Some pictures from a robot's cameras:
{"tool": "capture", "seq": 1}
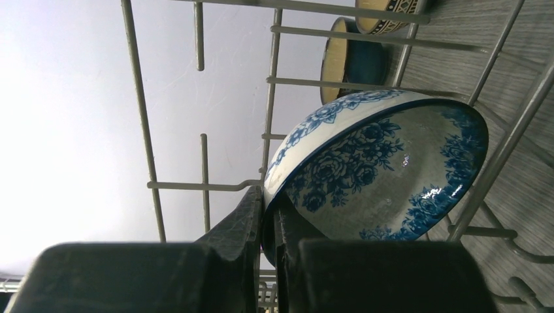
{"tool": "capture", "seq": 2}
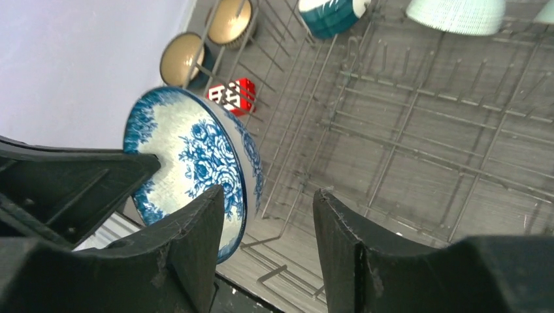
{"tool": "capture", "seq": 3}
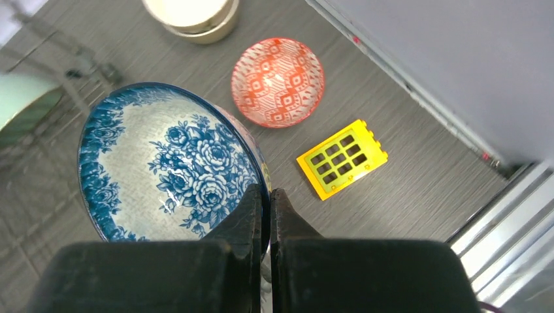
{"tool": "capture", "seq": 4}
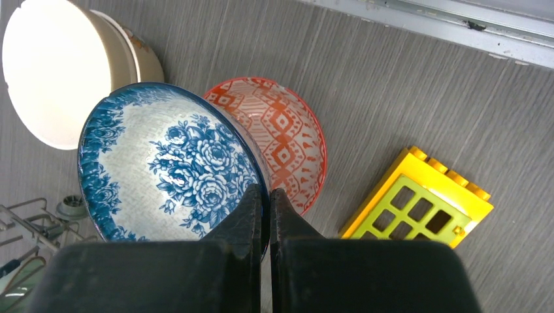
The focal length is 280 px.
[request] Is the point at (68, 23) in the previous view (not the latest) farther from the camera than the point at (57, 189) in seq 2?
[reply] Yes.
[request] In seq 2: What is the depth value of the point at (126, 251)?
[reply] 2.6 in.
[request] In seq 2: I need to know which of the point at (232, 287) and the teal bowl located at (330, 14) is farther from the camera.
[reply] The point at (232, 287).
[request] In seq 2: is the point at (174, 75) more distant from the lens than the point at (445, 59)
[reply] Yes.
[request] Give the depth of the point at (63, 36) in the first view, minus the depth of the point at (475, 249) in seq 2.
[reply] 19.2 in.
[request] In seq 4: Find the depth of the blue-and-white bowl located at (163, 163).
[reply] 7.2 in.
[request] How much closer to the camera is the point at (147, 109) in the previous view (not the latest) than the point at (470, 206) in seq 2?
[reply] 9.1 in.
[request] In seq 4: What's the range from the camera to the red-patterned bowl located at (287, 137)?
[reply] 7.5 in.
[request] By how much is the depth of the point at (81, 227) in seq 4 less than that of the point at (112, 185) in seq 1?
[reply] 12.1 in.
